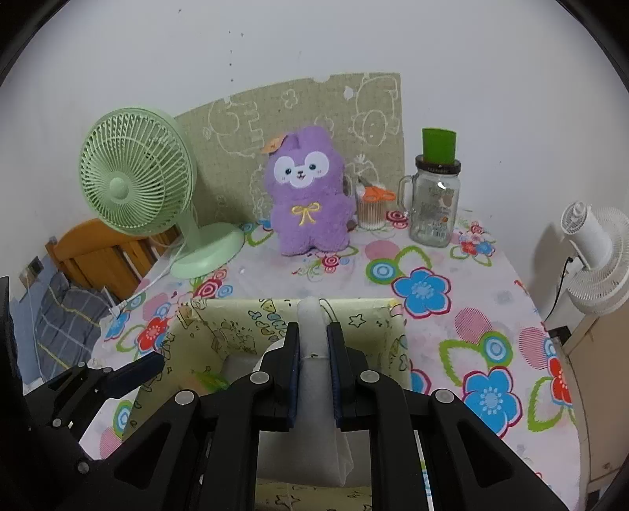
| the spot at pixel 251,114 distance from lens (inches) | 14.9 |
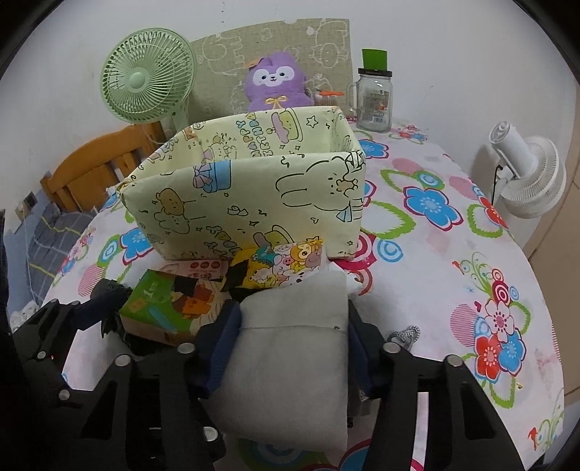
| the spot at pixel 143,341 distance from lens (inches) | 5.3 |
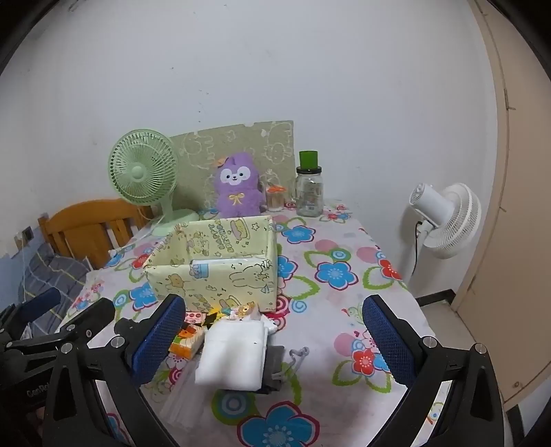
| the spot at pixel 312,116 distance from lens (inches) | 23.5 |
